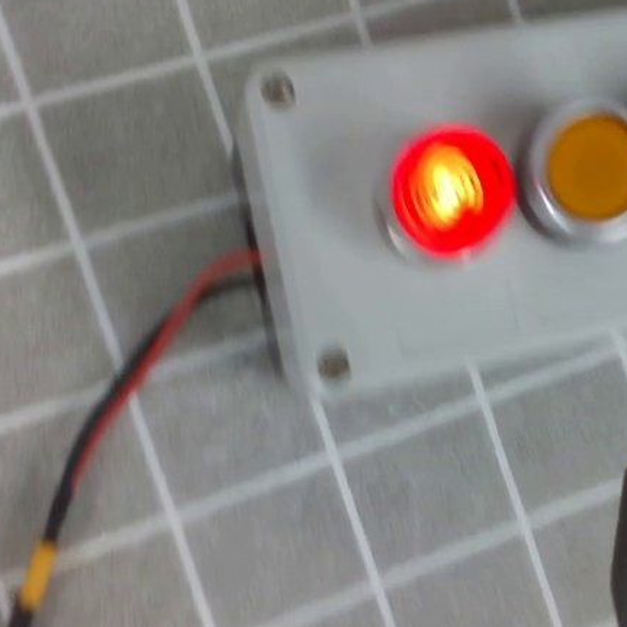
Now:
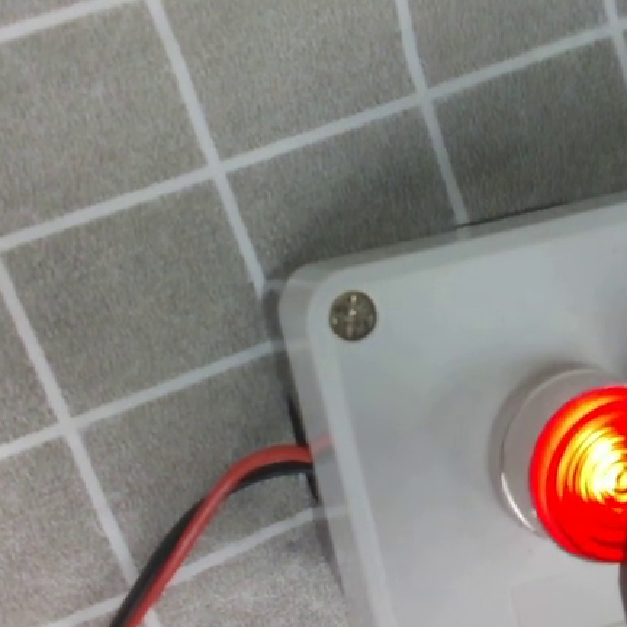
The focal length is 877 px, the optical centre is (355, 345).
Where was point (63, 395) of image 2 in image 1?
[75, 219]
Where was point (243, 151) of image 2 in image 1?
[219, 45]
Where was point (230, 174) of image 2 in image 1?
[209, 62]
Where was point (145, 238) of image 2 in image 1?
[145, 105]
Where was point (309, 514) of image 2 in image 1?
[262, 333]
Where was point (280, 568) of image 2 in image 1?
[239, 376]
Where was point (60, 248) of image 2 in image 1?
[80, 108]
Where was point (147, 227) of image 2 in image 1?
[146, 96]
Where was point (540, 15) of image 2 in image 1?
out of view
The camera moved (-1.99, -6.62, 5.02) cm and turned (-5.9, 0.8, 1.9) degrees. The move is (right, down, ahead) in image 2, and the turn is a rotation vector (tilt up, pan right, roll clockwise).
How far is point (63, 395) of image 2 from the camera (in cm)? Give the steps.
Match in image 1: (75, 219)
Lens distortion: small
Without the rotation = (75, 219) rotated by (5.9, -0.8, -1.9) degrees = (50, 134)
Shift in y = 134 - 395 = -261 px
Pixels from centre = 134 - 345 = -211 px
Depth = (focal length * move down - pixels from centre * move ahead) / shift = (877 * (-6.62) - (-211) * 5.02) / (-261) = (-5805.74 - (-1059.22)) / (-261) = -4746.52 / (-261) = 18.2 cm
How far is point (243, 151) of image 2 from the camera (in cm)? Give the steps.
Match in image 1: (219, 45)
Lens distortion: small
Without the rotation = (219, 45) rotated by (5.9, -0.8, -1.9) degrees = (189, -56)
Shift in y = -56 - 151 = -207 px
Pixels from centre = -56 - 345 = -401 px
Depth = (focal length * move down - pixels from centre * move ahead) / shift = (877 * (-6.62) - (-401) * 5.02) / (-207) = (-5805.74 - (-2013.02)) / (-207) = -3792.72 / (-207) = 18.3 cm
